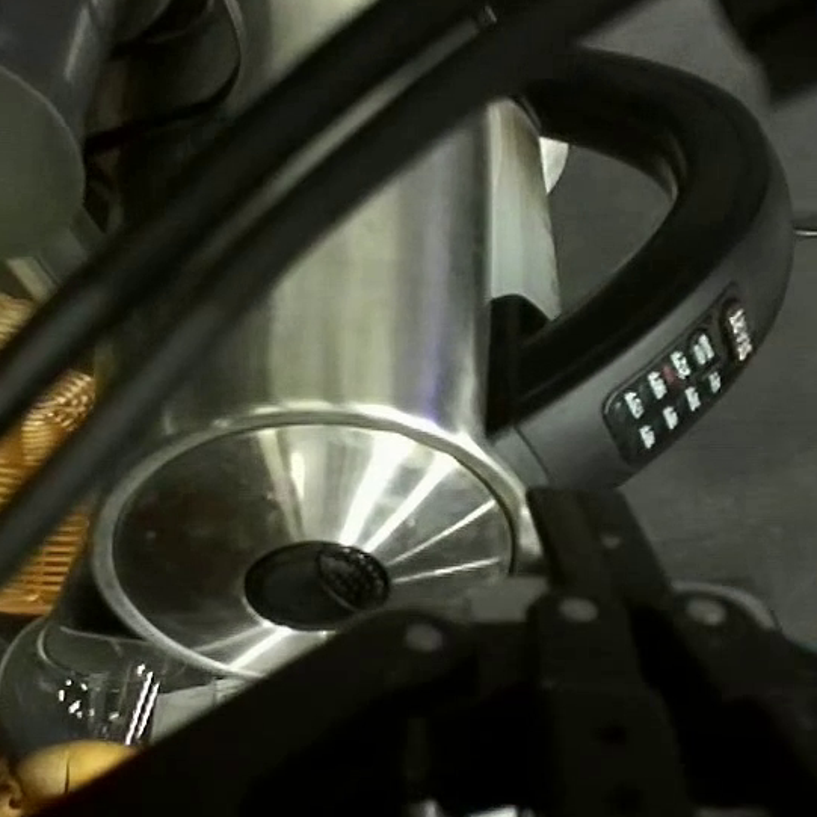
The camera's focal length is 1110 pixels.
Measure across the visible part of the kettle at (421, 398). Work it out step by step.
Physical span ≈ 22.1 cm
Endpoints: (130, 628), (760, 132)
Apparent span = √((760 − 130)² + (628 − 132)²) = 802 px
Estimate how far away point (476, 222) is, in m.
0.317
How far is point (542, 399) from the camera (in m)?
0.269
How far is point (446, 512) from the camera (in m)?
0.279
